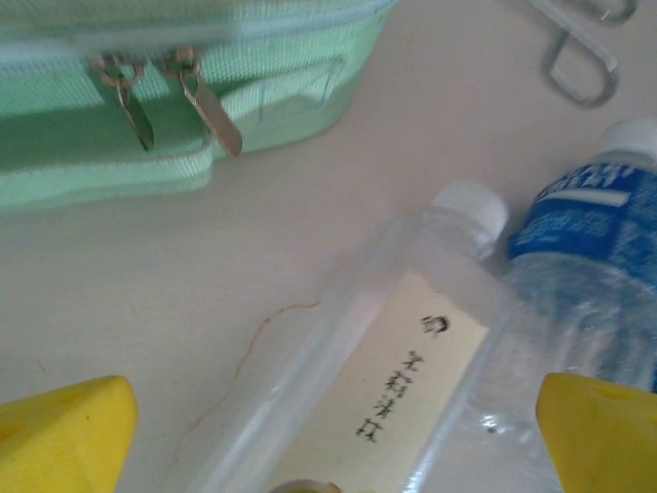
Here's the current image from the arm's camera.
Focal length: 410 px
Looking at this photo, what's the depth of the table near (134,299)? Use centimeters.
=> About 16.4 cm
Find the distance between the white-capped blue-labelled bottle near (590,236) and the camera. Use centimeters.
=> About 14.9 cm
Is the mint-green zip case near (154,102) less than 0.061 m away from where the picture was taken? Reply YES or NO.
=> NO
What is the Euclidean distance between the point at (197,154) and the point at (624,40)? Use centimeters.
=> About 27.8 cm
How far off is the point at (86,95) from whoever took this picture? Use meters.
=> About 0.105 m
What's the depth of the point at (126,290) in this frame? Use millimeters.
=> About 164 mm
